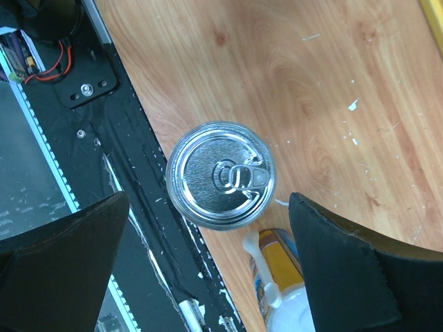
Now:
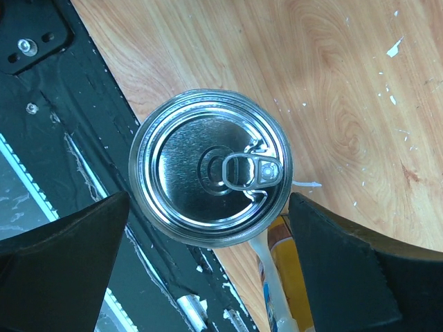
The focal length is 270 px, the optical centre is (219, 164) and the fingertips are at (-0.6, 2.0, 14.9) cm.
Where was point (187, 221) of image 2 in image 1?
[203, 211]
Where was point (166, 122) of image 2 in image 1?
[193, 141]
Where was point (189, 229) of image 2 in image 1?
[203, 217]
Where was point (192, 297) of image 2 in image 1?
[192, 302]
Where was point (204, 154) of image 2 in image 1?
[217, 164]
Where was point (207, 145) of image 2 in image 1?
[219, 158]
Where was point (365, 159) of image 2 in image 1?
[336, 186]
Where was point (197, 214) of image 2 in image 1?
[210, 206]
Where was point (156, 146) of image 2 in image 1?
[185, 157]
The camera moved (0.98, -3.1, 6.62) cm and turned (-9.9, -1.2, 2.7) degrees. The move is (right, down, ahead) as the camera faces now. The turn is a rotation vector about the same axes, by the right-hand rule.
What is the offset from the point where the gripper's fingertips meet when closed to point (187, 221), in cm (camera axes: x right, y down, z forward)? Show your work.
Match in image 1: (203, 211)
Lens distortion: small
Corrected for the turn = (203, 211) rotated by (9.9, 1.2, -2.7) degrees = (210, 164)
Parallax in y = 164 − 221 = -57 px
Pixels from centre = 164 − 164 = 0 px
Depth = (focal length × move down − pixels from centre × move ahead) / parallax = (270 × (-3.1) − 0 × 6.62) / (-57) = (-837 − 0) / (-57) = -837 / (-57) = 14.7 cm
Right of the camera = (x − centre x) × depth / focal length = (187 − 219) × 14.7 / 270 = -1.7 cm
Down from the camera = (y − centre y) × depth / focal length = (221 − 164) × 14.7 / 270 = 3.1 cm
From the fingertips = (right, down, depth) − fingertips = (-1.7, 3.1, 14.7) − (-0.6, 2.0, 14.9) = (-1.1, 1.1, -0.2) cm
Would the fingertips close on that exact spot? yes
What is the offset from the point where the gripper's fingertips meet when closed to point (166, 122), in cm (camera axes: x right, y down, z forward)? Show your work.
Match in image 1: (193, 141)
Lens distortion: small
Corrected for the turn = (193, 141) rotated by (9.9, 1.2, -2.7) degrees = (196, 94)
Parallax in x = 196 − 166 = 30 px
Pixels from centre = 196 − 219 = -23 px
Depth = (focal length × move right − pixels from centre × move ahead) / parallax = (270 × 0.98 − (-23) × 6.62) / 30 = (264.6 − (-152.26)) / 30 = 416.86 / 30 = 13.9 cm
Right of the camera = (x − centre x) × depth / focal length = (166 − 219) × 13.9 / 270 = -2.7 cm
Down from the camera = (y − centre y) × depth / focal length = (122 − 164) × 13.9 / 270 = -2.2 cm
From the fingertips = (right, down, depth) − fingertips = (-2.7, -2.2, 13.9) − (-0.6, 2.0, 14.9) = (-2.1, -4.2, -1.0) cm
Would the fingertips close on that exact spot? no
